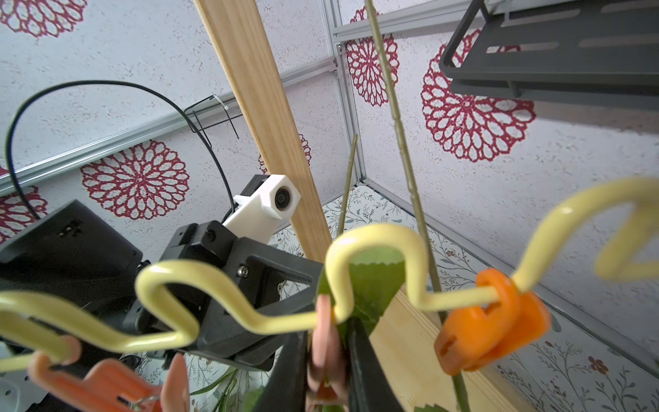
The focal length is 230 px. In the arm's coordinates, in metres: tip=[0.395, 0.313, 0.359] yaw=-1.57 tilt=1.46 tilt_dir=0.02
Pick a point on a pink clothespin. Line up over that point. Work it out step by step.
Pink clothespin: pixel (324, 313)
Spot straight below the gripper: (328, 333)
Gap right in the picture ≈ 0.004 m
Gap up in the picture ≈ -0.005 m, ignoring height (the point only appears above the landing spot because of the viewpoint)
Picture right, in the arm's axes = (cos(yaw), sin(yaw)) = (cos(-1.57), sin(-1.57)) = (0.001, -1.000)
Picture up, in the arm's axes = (-sin(yaw), cos(yaw)) = (1.000, 0.001)
Move = gap right · picture right + gap up · picture up = 0.004 · (0.001, -1.000) + (-0.005) · (1.000, 0.001) = (-0.005, -0.004) m
Target = tip + move = (0.395, 0.313) + (-0.005, -0.004) = (0.390, 0.309) m
Distance to move = √((-0.005)² + (-0.004)²) = 0.006 m
Lined up before the move (within 0.02 m)? 0.006 < 0.02, so yes
